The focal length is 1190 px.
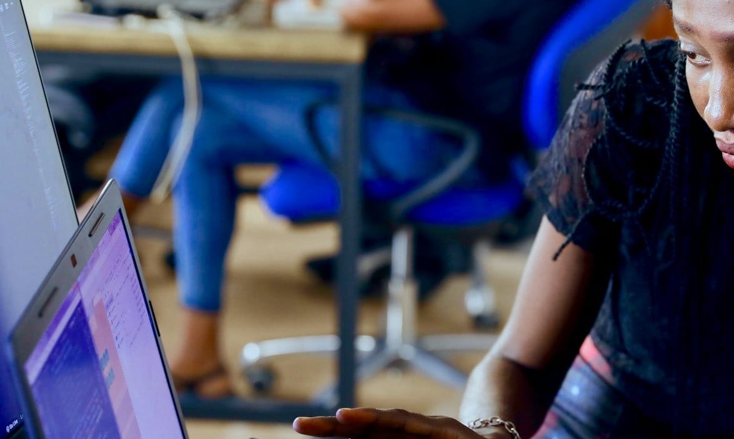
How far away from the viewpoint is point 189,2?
2192mm

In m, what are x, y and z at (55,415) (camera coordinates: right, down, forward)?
(-0.17, 0.11, 0.66)

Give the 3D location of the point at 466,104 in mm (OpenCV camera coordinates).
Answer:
(188, -217, 2240)

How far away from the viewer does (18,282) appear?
35.2 inches

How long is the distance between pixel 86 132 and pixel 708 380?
5.54ft

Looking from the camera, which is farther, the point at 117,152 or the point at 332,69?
the point at 117,152

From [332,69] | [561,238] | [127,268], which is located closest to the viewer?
[127,268]

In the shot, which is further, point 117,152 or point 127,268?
point 117,152

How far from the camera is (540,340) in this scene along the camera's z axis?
3.92ft

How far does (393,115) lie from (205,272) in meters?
0.54

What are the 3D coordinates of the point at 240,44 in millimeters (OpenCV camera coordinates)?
(-217, -301, 2055)

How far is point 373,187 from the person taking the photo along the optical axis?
2142 millimetres

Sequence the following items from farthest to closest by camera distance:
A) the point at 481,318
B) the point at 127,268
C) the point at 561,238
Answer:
1. the point at 481,318
2. the point at 561,238
3. the point at 127,268

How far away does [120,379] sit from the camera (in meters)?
0.80

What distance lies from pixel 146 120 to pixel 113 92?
1.69 feet

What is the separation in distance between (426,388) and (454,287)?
517mm

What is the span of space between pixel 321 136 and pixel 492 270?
3.22 feet

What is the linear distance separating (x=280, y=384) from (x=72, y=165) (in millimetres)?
664

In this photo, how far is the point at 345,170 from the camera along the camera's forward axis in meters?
2.06

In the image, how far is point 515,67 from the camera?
2.21 metres

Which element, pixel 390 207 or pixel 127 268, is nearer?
pixel 127 268

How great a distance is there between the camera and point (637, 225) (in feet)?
3.72

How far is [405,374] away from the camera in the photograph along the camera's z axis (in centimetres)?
251
